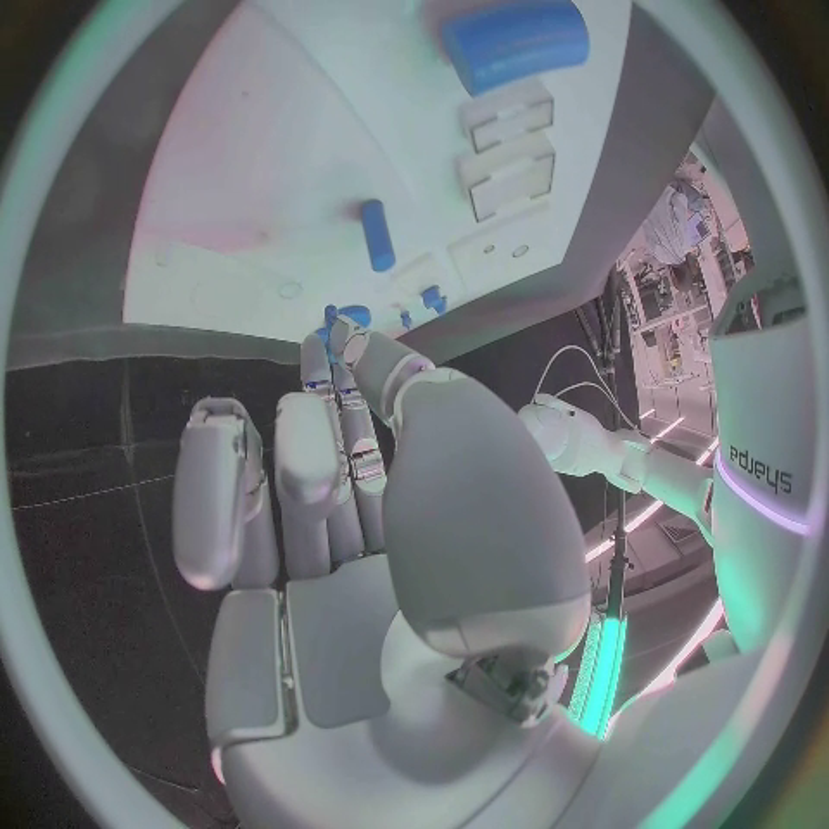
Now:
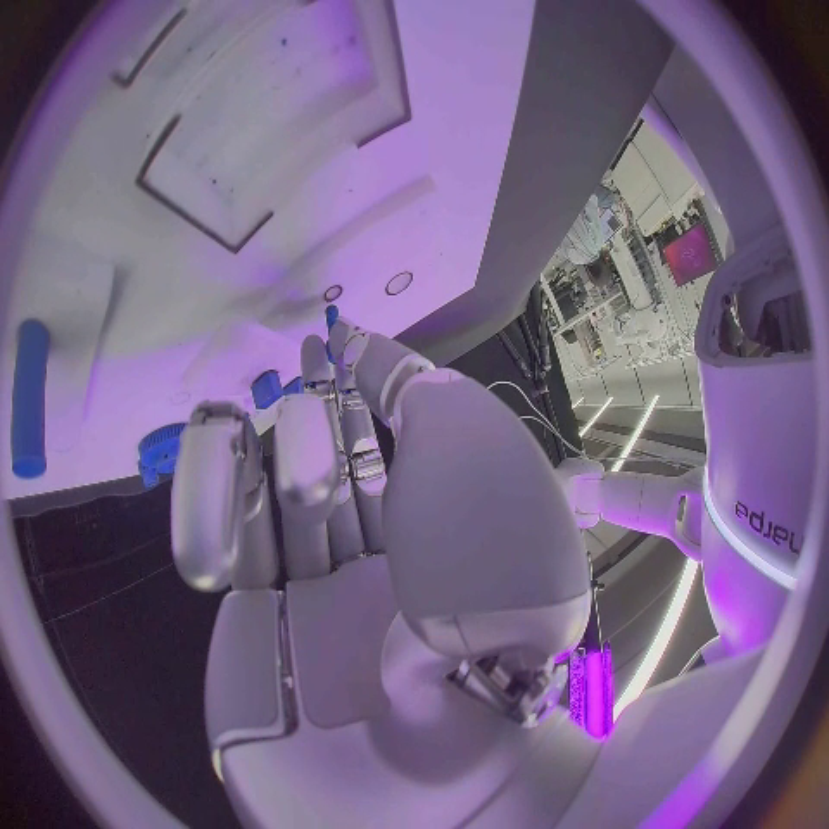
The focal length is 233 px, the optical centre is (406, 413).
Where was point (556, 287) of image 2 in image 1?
[642, 282]
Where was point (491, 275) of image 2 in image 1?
[573, 256]
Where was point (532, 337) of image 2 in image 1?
[606, 319]
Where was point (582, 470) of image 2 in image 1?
[632, 439]
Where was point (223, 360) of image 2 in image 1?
[417, 268]
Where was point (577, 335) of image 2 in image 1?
[657, 339]
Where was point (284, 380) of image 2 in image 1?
[435, 295]
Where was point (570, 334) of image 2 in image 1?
[650, 336]
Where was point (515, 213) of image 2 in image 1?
[591, 219]
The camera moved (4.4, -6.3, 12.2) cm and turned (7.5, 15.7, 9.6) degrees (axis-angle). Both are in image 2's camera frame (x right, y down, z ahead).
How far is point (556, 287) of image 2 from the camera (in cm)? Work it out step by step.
In image 1: (642, 282)
Lens distortion: too large to triangulate
Estimated depth ≈ 284.4 cm
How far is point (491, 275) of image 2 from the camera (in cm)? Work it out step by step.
In image 1: (573, 256)
Lens distortion: too large to triangulate
Estimated depth ≈ 24.5 cm
